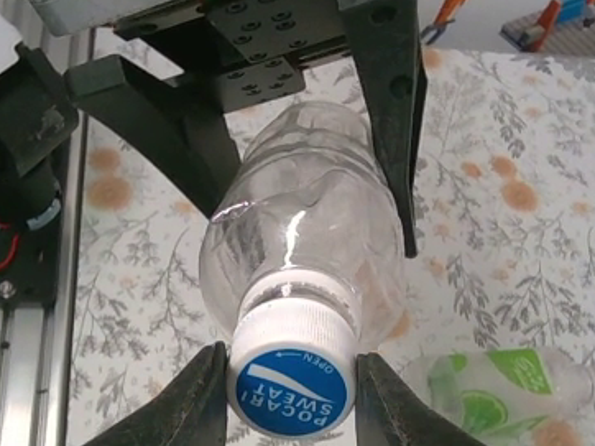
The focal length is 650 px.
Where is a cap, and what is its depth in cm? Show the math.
Location: (295, 354)
Edge pixels: (230, 363), (354, 371)
Size in the image = √((354 - 230)² + (371 - 363)²) = 124 px
Actual size ≈ 2.7 cm
Distance from the camera = focal length × actual size / size in the image = 650 × 2.7 / 124 = 14.2 cm
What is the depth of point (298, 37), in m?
0.220
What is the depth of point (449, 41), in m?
0.858
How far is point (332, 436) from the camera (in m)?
0.093
